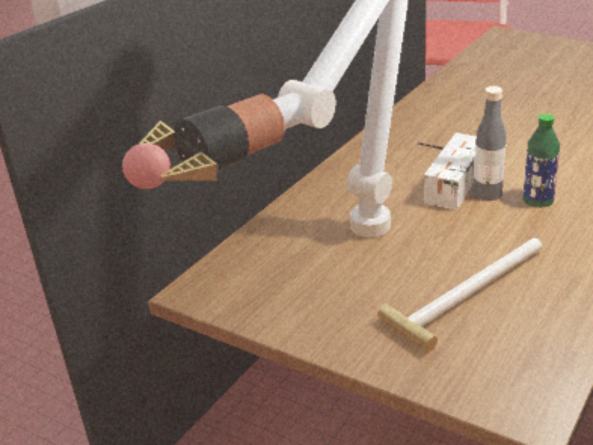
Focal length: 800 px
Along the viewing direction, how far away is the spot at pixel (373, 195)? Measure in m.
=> Depth: 1.44 meters.
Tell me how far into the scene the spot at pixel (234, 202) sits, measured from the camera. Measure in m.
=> About 1.94 meters.
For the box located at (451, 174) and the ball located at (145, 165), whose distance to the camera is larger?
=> I'd go with the box.
